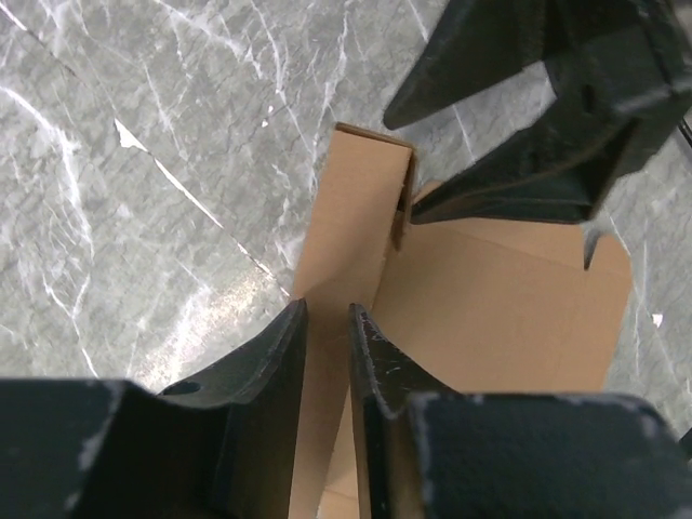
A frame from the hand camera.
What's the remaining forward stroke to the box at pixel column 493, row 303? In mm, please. 81
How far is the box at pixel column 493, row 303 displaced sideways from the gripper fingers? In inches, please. right 4.2
